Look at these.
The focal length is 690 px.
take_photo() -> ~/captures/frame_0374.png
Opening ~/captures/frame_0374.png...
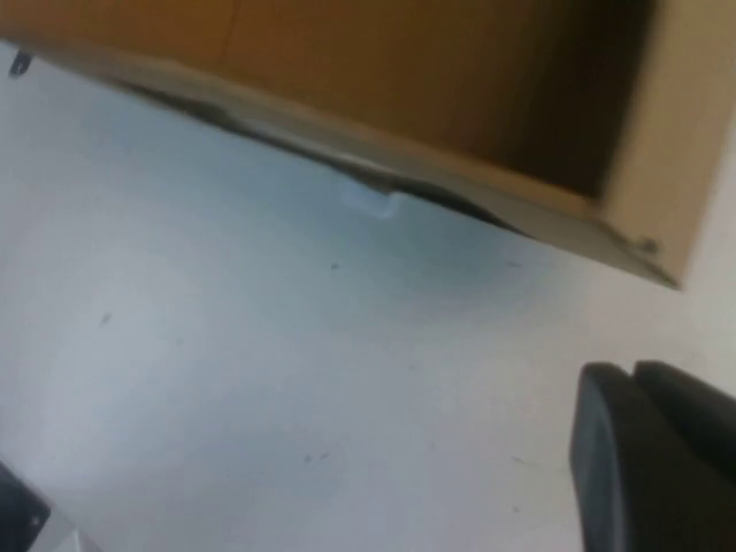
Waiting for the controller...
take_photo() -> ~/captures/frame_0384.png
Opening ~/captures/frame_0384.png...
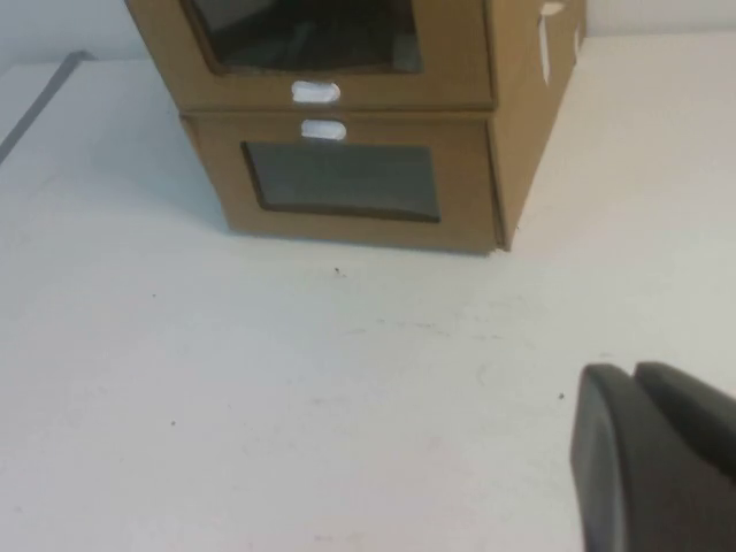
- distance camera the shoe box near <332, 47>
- 0.481 meters
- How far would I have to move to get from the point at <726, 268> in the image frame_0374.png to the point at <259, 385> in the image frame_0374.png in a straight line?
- 0.271 meters
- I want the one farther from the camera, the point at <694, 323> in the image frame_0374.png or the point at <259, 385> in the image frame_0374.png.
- the point at <259, 385> in the image frame_0374.png
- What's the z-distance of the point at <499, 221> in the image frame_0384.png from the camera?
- 0.549 meters
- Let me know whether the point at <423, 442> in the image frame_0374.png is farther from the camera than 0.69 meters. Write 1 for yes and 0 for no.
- 0
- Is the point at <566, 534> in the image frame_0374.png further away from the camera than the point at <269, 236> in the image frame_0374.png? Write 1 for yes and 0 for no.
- 0
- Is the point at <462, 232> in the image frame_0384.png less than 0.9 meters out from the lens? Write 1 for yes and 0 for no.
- 1
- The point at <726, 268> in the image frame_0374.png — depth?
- 0.342 meters
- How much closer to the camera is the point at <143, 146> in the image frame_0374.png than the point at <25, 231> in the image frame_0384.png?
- 0.206 meters
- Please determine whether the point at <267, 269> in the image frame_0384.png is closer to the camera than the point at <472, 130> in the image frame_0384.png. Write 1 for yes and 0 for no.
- 0
